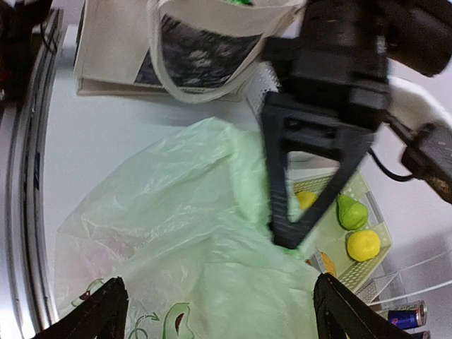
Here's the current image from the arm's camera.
left or right: gripper position relative to the bag at pixel [196, 46] in the image?
Answer: Right
I need the gripper to get away from the bag at pixel [196, 46]. In the image, should it go down or up?
Answer: Down
Based on the image, should the gripper go left or right to retreat from the green basket at pixel [328, 236]?
Answer: Left
Along the camera's depth axis, is the green basket at pixel [328, 236] closer or farther than the bag at pixel [196, 46]?
Answer: Farther
